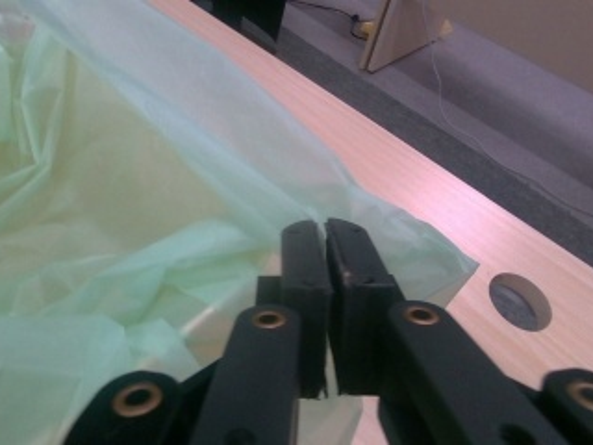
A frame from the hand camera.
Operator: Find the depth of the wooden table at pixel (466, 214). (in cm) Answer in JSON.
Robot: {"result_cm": 36.5}
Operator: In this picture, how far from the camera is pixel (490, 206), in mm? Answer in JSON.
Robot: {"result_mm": 377}
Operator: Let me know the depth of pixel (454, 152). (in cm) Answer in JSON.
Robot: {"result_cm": 148.6}
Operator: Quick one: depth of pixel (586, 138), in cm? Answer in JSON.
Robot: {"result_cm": 171.0}
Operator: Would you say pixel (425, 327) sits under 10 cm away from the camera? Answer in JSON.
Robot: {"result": true}
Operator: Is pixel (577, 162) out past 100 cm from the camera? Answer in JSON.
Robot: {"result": true}
